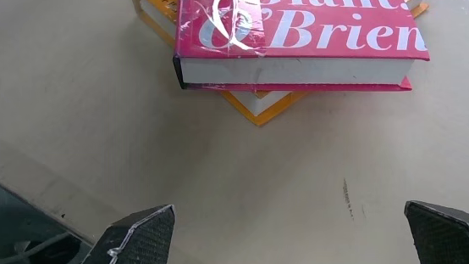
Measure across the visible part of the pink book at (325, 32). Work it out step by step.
True span ~ 14.8 cm
Edge pixels: (177, 32), (418, 32)
Apparent span = 418 - 177 = 241 px
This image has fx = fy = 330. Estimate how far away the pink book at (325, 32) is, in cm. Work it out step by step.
Distance = focal length * true span / apparent span = 330 * 14.8 / 241 = 20.3 cm
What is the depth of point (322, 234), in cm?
19.6
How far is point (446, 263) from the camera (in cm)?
8.0
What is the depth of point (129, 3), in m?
0.279
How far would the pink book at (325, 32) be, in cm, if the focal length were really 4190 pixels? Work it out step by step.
Distance = focal length * true span / apparent span = 4190 * 14.8 / 241 = 257.3 cm
